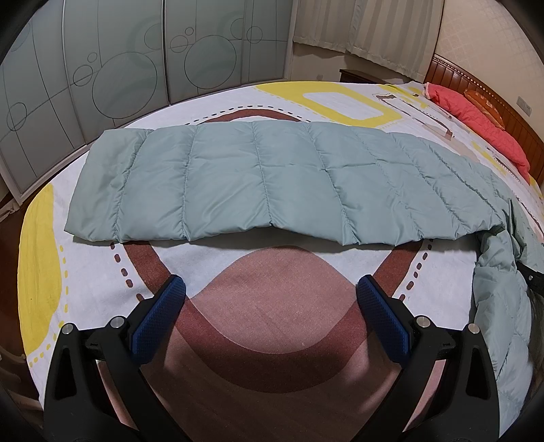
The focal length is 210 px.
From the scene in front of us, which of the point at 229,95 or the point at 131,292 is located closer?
the point at 131,292

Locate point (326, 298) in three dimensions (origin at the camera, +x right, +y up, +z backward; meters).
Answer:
(0.029, -0.041, -0.104)

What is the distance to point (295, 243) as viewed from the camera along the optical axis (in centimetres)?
12.5

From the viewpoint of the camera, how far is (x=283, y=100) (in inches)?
10.34

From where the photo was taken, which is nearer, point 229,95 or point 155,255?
point 155,255

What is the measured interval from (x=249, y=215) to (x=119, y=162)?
0.131 meters

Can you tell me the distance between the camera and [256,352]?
3.33 inches

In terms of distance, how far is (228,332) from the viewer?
8.9cm

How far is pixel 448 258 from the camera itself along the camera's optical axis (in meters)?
0.125

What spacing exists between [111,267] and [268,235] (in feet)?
0.340

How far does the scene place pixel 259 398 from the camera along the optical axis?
70 mm

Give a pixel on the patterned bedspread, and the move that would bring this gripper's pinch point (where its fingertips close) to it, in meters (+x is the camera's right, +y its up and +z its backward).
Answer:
(272,102), offset (0.001, 0.197, -0.125)

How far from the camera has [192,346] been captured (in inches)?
3.24

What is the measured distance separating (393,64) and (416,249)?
190.6 cm

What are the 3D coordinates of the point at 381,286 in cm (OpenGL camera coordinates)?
(6.5, -3.9, -10.9)

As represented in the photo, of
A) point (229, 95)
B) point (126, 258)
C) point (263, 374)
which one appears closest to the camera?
point (263, 374)

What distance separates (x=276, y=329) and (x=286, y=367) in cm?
1.9

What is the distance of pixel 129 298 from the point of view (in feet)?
0.302
